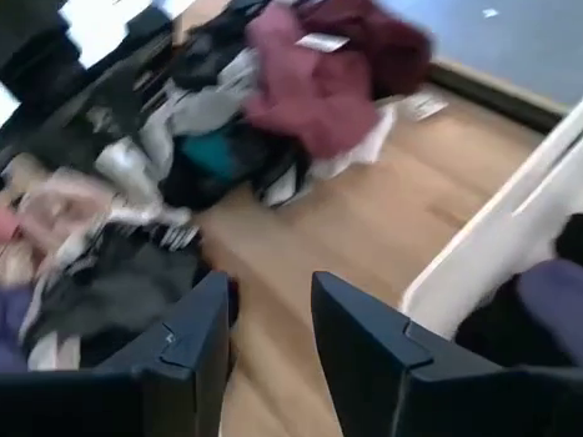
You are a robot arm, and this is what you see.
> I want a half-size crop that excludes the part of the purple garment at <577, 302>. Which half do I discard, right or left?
right
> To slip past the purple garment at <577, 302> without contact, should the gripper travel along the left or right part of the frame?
left
